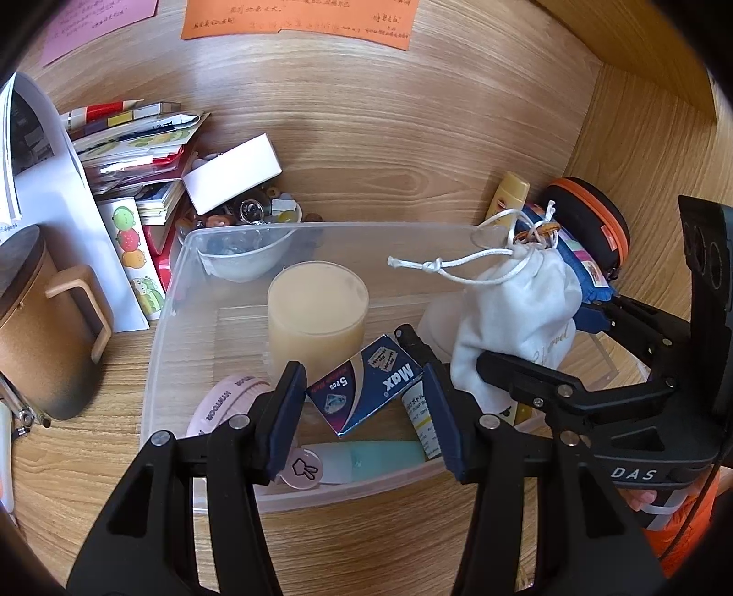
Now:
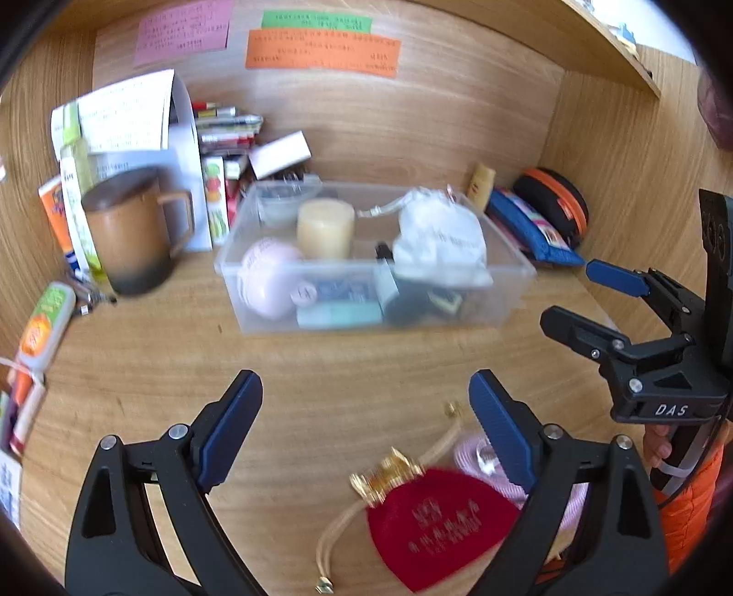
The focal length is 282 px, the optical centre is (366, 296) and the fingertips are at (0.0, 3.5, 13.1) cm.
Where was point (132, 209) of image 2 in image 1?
[12, 324]
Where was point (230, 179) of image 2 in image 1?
[155, 227]
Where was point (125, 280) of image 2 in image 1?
[49, 408]
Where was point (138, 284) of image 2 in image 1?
[67, 407]
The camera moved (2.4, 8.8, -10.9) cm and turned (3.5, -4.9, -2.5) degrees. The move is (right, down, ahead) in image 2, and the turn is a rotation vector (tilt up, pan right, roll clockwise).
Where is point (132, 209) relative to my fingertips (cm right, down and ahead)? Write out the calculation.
In image 1: (12, 324)
Lens distortion: too large to triangulate
Estimated depth ≈ 17.5 cm
Right of the camera ≈ -20.6 cm
Down from the camera ≈ -7.7 cm
From the fingertips = (right, down, depth) − fingertips = (-20.6, -7.7, 17.5) − (0.0, 3.5, 13.1) = (-20.6, -11.2, 4.4) cm
Between the fingers? no
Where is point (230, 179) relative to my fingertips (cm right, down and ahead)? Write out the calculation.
In image 1: (155, 227)
Lens distortion: too large to triangulate
Estimated depth ≈ 26.9 cm
Right of the camera ≈ -15.2 cm
Down from the camera ≈ -13.0 cm
From the fingertips = (right, down, depth) − fingertips = (-15.2, -13.0, 26.9) − (0.0, 3.5, 13.1) = (-15.2, -16.5, 13.8) cm
Between the fingers? no
